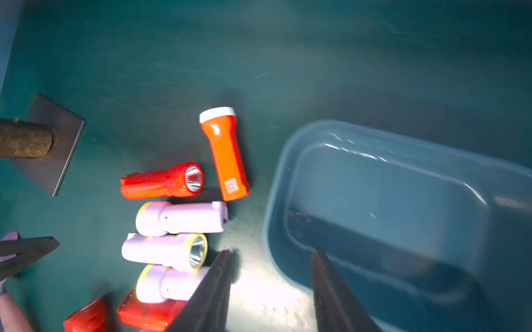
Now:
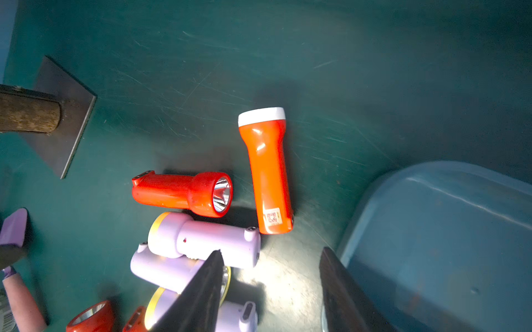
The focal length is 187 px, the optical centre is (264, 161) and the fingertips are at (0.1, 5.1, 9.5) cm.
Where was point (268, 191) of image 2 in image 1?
[226, 167]
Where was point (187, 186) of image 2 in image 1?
[165, 176]
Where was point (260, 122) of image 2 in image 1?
[215, 117]
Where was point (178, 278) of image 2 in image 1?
[164, 251]
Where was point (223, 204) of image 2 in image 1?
[196, 186]
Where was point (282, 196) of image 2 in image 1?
[237, 170]
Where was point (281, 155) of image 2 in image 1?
[234, 141]
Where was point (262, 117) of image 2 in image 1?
[217, 114]
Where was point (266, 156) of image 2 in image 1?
[222, 141]
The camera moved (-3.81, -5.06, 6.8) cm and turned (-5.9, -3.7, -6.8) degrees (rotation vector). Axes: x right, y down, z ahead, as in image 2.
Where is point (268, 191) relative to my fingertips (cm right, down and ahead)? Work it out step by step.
Match in image 1: (226, 167)
Lens distortion: small
Corrected for the turn = (226, 167) rotated by (5.9, 3.7, 6.8) degrees = (239, 144)
Shift in y = 144 − 191 = -47 px
Pixels from centre = 144 − 161 = -17 px
Depth = (focal length × move down − pixels from centre × move ahead) / shift = (187 × (-5.06) − (-17) × 6.8) / (-47) = (-946.22 − (-115.6)) / (-47) = -830.62 / (-47) = 17.7 cm
Right of the camera ≈ 0.4 cm
Down from the camera ≈ 2.6 cm
Offset = (right, down, depth) − fingertips = (0.4, 2.6, 17.7) − (0.1, 5.1, 9.5) = (0.3, -2.5, 8.2) cm
Between the fingers? no
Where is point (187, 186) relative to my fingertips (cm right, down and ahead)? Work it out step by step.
Match in image 1: (165, 176)
Lens distortion: small
Corrected for the turn = (165, 176) rotated by (5.9, 3.7, 6.8) degrees = (180, 146)
Shift in y = 146 − 186 = -40 px
Pixels from centre = 146 − 161 = -15 px
Depth = (focal length × move down − pixels from centre × move ahead) / shift = (187 × (-5.06) − (-15) × 6.8) / (-40) = (-946.22 − (-102)) / (-40) = -844.22 / (-40) = 21.1 cm
Right of the camera = (x − centre x) × depth / focal length = (187 − 264) × 21.1 / 187 = -8.7 cm
Down from the camera = (y − centre y) × depth / focal length = (186 − 161) × 21.1 / 187 = 2.8 cm
Offset = (right, down, depth) − fingertips = (-8.7, 2.8, 21.1) − (0.1, 5.1, 9.5) = (-8.8, -2.3, 11.6) cm
Between the fingers? no
